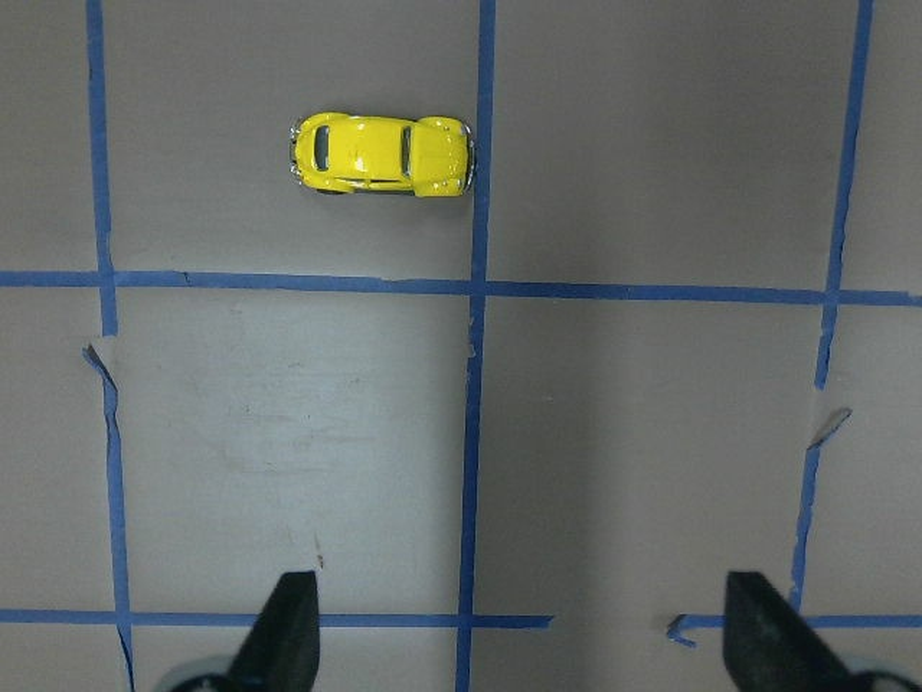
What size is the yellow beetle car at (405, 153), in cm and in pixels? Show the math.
True size ≈ 11.4 cm
Endpoints: (290, 152), (473, 155)
Size in pixels = √((473 - 290)² + (155 - 152)²) = 183 px
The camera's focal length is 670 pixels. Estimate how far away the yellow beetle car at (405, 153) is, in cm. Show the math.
Distance = focal length × true size / size in pixels = 670 × 11.4 / 183 = 41.7 cm
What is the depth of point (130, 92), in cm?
41.4
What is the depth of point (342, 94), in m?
0.422
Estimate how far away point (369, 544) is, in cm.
46.9
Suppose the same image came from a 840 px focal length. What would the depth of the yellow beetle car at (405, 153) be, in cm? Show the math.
Distance = focal length × true size / size in pixels = 840 × 11.4 / 183 = 52.3 cm
